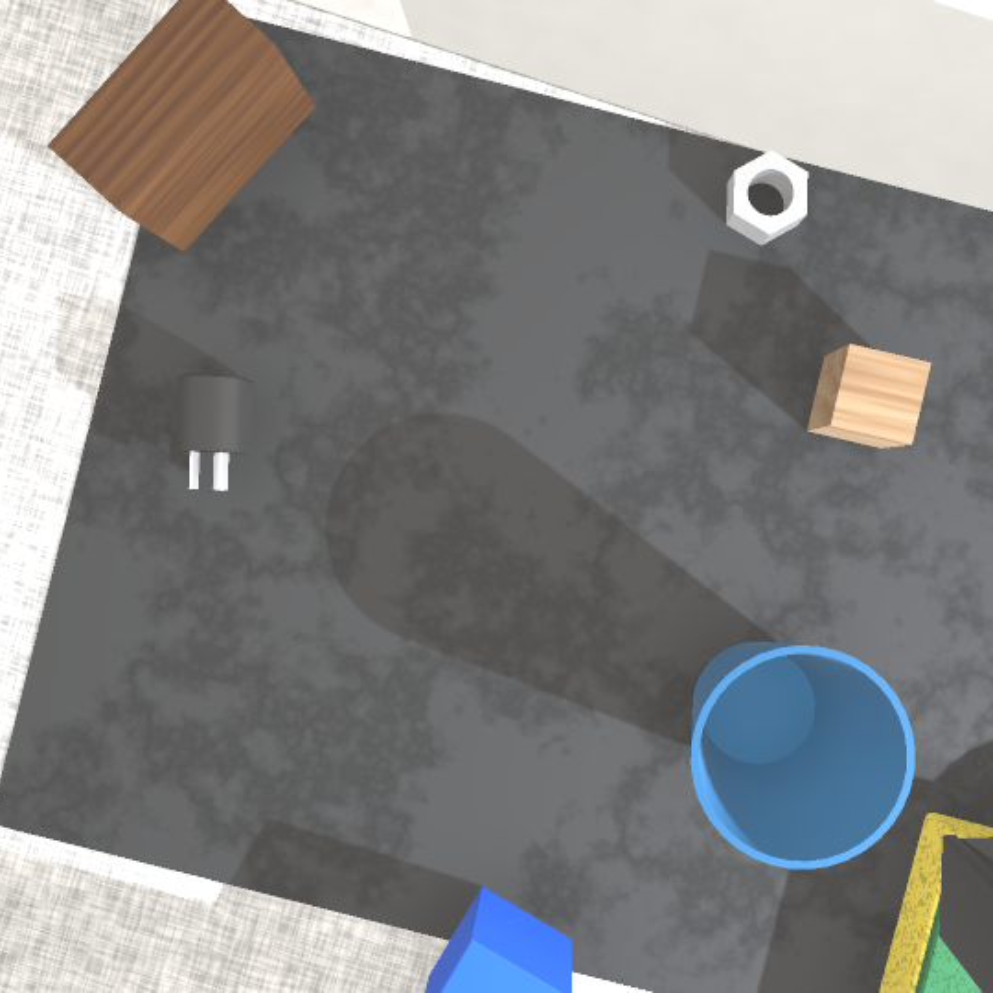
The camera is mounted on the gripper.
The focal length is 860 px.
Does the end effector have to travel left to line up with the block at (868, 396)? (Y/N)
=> N
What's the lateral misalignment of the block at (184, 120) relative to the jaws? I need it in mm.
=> left by 135
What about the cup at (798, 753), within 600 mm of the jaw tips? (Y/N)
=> Y
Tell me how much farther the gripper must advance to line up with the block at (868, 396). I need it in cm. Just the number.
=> 27
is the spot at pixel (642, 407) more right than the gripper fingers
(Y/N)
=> Y
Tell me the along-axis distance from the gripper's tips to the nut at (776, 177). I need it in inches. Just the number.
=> 12
